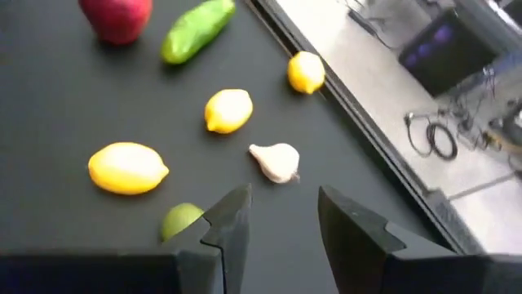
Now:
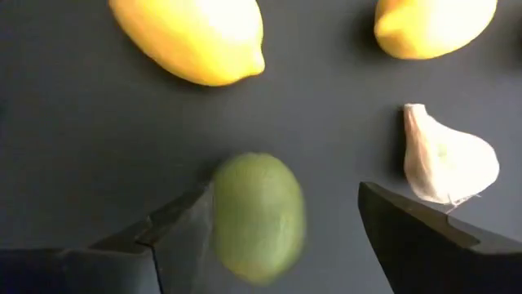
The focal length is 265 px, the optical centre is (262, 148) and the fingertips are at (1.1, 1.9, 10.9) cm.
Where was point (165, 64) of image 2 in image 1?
[126, 191]
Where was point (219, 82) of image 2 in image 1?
[153, 186]
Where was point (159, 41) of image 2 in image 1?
[119, 182]
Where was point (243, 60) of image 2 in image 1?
[159, 171]
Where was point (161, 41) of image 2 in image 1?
[121, 181]
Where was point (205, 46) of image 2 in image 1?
[140, 175]
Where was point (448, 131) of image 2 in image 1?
[269, 148]
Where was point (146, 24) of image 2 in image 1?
[111, 177]
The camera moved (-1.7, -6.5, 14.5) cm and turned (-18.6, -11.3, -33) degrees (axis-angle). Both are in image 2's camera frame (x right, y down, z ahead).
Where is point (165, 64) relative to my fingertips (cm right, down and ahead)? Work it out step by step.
Match in image 1: (126, 191)
Lens distortion: small
Without the rotation = (126, 191) rotated by (18.6, 11.3, 33) degrees = (203, 44)
Parallax in x = 203 - 165 = 38 px
Pixels from centre = 203 - 262 = -59 px
Depth = (focal length * move right - pixels from centre * move ahead) / parallax = (265 * (-1.7) - (-59) * 14.5) / 38 = (-450.5 - (-855.5)) / 38 = 405 / 38 = 10.7 cm
Right of the camera = (x - centre x) * depth / focal length = (165 - 262) * 10.7 / 265 = -3.9 cm
Down from the camera = (y - centre y) * depth / focal length = (64 - 148) * 10.7 / 265 = -3.4 cm
Offset = (right, down, depth) - fingertips = (-3.9, -3.4, 10.7) - (1.1, 1.9, 10.9) = (-5.0, -5.3, -0.2) cm
Would closing now pinch that exact spot? no
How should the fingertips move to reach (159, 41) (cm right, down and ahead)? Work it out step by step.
Match in image 1: (119, 182)
Lens distortion: small
Without the rotation = (119, 182) rotated by (18.6, 11.3, 33) degrees = (201, 33)
Parallax in x = 201 - 159 = 42 px
Pixels from centre = 201 - 262 = -61 px
Depth = (focal length * move right - pixels from centre * move ahead) / parallax = (265 * (-1.7) - (-61) * 14.5) / 42 = (-450.5 - (-884.5)) / 42 = 434 / 42 = 10.3 cm
Right of the camera = (x - centre x) * depth / focal length = (159 - 262) * 10.3 / 265 = -4.0 cm
Down from the camera = (y - centre y) * depth / focal length = (41 - 148) * 10.3 / 265 = -4.2 cm
Offset = (right, down, depth) - fingertips = (-4.0, -4.2, 10.3) - (1.1, 1.9, 10.9) = (-5.1, -6.1, -0.6) cm
Would closing now pinch that exact spot? no
